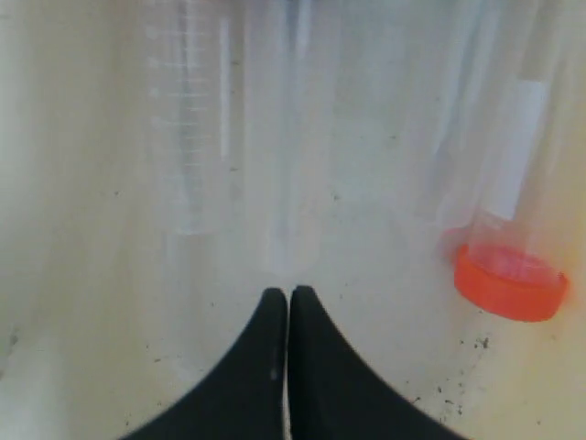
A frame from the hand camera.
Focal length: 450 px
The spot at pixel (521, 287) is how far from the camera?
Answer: 14.9 centimeters
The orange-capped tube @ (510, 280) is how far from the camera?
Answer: 15.1 centimeters
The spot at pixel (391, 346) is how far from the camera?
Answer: 19.2 centimeters
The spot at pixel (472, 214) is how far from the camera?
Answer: 16.7 centimeters
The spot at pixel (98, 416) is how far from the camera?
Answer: 22.0 centimeters
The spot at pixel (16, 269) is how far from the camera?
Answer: 19.2 centimeters
